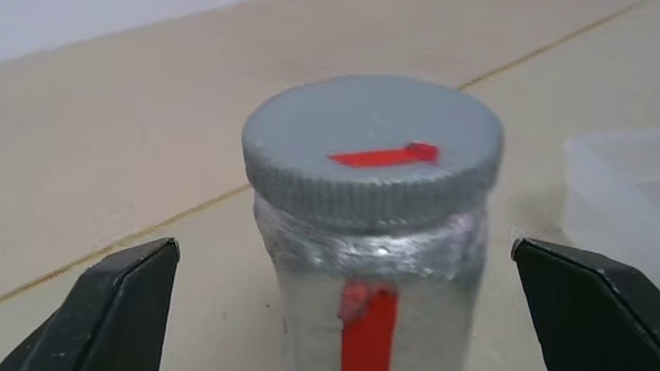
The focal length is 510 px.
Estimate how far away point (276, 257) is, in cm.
9.3
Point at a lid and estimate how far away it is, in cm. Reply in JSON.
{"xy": [374, 151], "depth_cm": 8.3}
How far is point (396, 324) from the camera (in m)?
0.09
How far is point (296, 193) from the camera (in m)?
0.08
